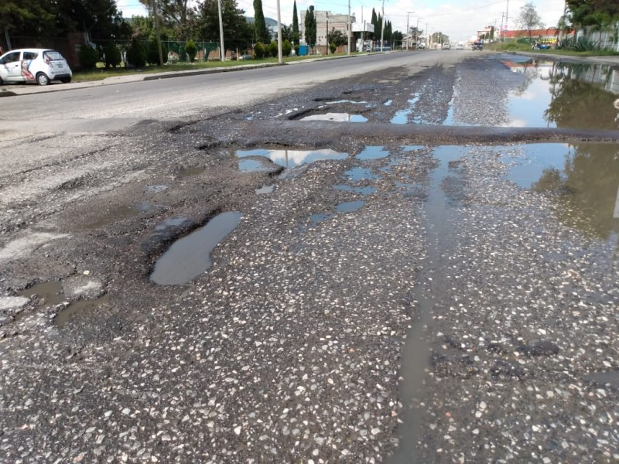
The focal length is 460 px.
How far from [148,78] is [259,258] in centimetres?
2552

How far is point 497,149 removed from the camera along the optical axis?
7805mm

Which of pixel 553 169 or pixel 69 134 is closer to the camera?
pixel 553 169

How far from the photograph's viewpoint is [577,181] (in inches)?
239

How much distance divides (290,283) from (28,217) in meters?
3.21

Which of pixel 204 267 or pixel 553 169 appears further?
pixel 553 169

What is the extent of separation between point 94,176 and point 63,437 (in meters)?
4.87

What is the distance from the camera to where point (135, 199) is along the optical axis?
18.0 feet

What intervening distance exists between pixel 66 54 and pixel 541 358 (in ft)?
121

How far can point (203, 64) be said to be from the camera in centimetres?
3750

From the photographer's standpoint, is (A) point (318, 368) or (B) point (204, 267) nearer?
(A) point (318, 368)

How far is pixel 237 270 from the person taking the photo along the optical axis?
3762 millimetres

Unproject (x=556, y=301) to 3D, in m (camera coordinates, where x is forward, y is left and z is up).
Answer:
(3.22, -1.72, -0.49)

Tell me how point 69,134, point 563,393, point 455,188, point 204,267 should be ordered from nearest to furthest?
1. point 563,393
2. point 204,267
3. point 455,188
4. point 69,134

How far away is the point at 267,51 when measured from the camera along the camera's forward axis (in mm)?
53719

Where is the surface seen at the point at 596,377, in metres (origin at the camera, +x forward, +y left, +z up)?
(2.54, -1.58, -0.80)

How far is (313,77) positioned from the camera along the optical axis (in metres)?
23.4

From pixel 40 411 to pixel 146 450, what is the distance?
26.4 inches

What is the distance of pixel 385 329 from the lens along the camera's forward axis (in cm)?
298

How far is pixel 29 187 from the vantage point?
19.5 ft

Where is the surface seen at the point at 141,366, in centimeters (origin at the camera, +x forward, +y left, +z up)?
(268, 98, -78)

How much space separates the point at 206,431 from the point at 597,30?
59167mm

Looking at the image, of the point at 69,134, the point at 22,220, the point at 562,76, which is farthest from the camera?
the point at 562,76
